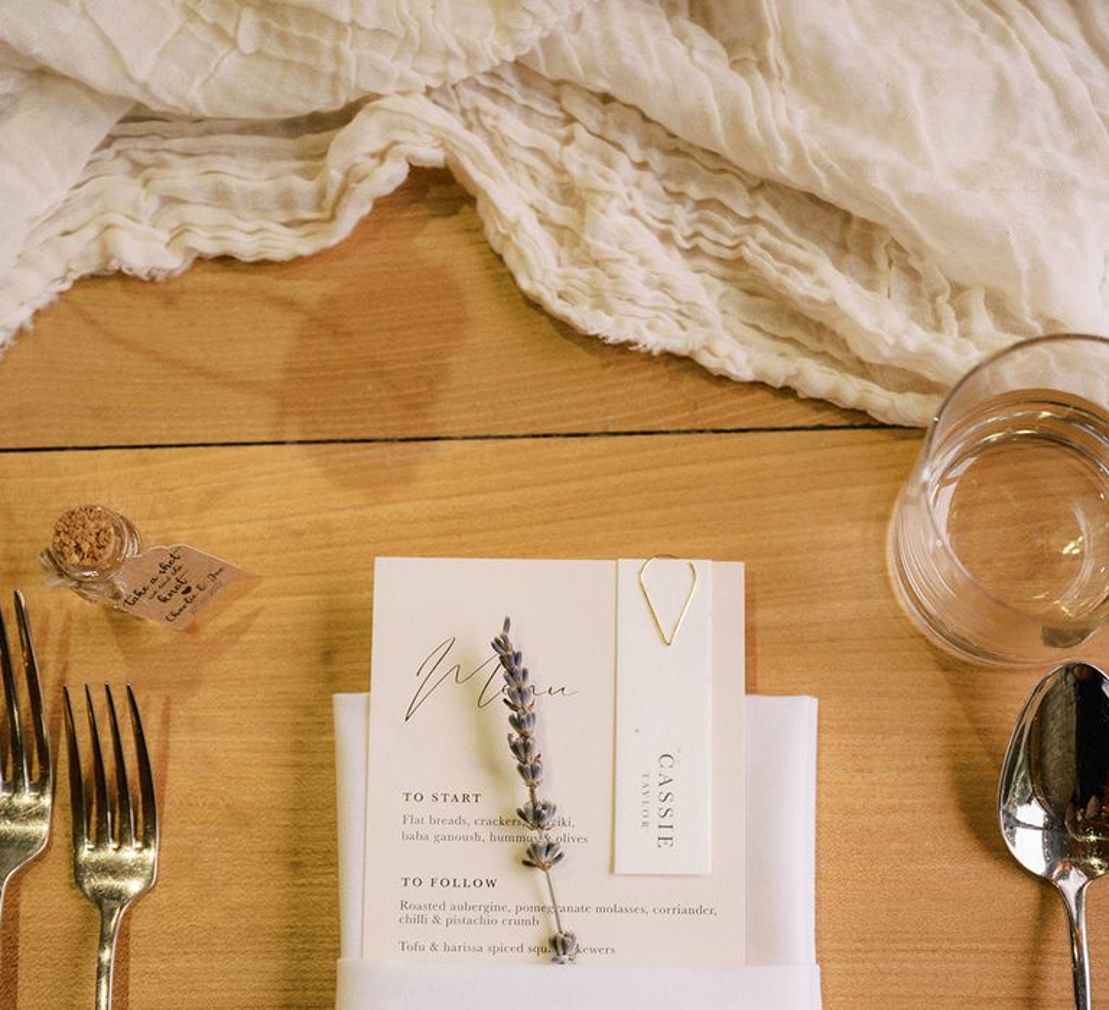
Query: Please work out how wide the white menu card at pixel (x=481, y=787) is. Give it in cm.
Result: A gripper closing on the white menu card at pixel (x=481, y=787) needs an opening of about 11.4 cm.
Query: Give your best guess for how wide the small glass jar with cork is. Give it in cm.
Result: To grasp the small glass jar with cork, the gripper must open about 2.4 cm.
Query: I need the width of the white place name card at pixel (x=664, y=717). Give it in cm.
Result: The span of the white place name card at pixel (x=664, y=717) from edge to edge is 2.6 cm.
Query: how far away is the white menu card at pixel (x=481, y=787) from the camera in this shot
Give it in cm.
Result: The white menu card at pixel (x=481, y=787) has a depth from the camera of 50.1 cm.
Query: What's the range from the camera to the white place name card at pixel (x=664, y=717) (cm)?
Result: The white place name card at pixel (x=664, y=717) sits 50.2 cm from the camera.
Query: How long is it, the white place name card at pixel (x=664, y=717) (cm)?
Result: The estimated length of the white place name card at pixel (x=664, y=717) is 8.9 cm.
Query: For this image, determine the depth of the white linen napkin. Give it in cm.
Result: The scene depth at the white linen napkin is 48.5 cm.
